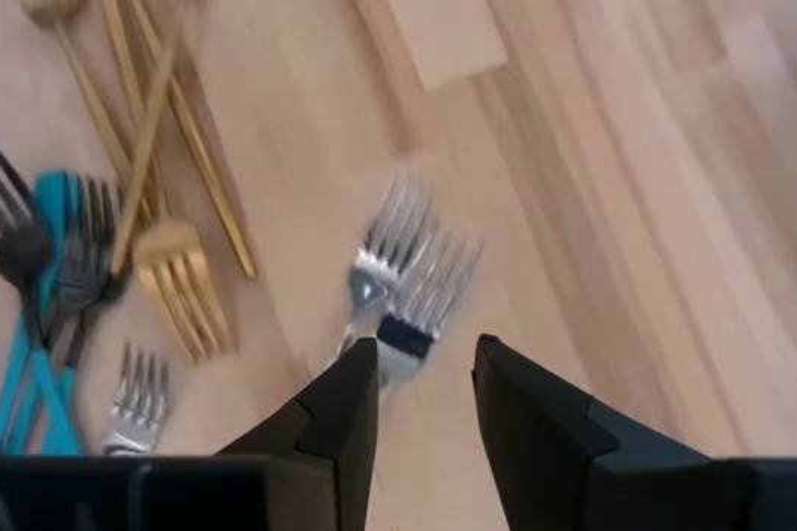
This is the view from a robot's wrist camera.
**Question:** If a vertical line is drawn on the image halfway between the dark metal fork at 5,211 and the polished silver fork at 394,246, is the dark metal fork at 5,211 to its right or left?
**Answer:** Left.

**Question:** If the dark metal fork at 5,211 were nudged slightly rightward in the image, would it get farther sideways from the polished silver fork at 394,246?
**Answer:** No.

